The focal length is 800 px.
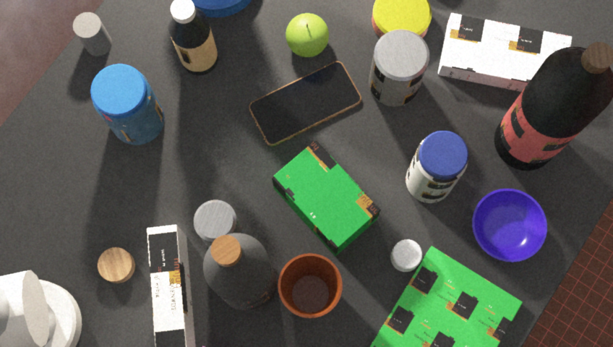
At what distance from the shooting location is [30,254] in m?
1.112

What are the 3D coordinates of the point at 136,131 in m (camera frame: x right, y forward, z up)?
(-0.230, 1.089, 0.057)

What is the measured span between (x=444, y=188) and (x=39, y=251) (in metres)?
0.561

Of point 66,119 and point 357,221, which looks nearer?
point 357,221

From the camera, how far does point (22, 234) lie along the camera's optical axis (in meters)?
1.119

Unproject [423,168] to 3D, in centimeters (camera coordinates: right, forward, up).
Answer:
(14.6, 99.9, 0.7)

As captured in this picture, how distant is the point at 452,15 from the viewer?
3.794ft

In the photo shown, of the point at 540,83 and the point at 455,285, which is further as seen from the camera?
the point at 455,285

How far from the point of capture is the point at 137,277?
1.102m

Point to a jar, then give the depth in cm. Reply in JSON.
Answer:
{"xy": [436, 166], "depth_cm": 99.2}

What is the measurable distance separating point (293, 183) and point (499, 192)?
0.284 m

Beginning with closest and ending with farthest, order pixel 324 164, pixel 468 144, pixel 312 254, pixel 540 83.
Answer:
pixel 540 83, pixel 312 254, pixel 324 164, pixel 468 144

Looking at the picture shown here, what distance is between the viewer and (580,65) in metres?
0.863

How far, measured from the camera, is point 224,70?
117.8 centimetres

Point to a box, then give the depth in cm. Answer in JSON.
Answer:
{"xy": [325, 197], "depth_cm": 106.1}

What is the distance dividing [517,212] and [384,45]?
11.67 inches

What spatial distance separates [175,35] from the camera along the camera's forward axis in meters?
1.061

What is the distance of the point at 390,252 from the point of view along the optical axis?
3.635 ft

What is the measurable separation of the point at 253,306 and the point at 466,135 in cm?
39.3
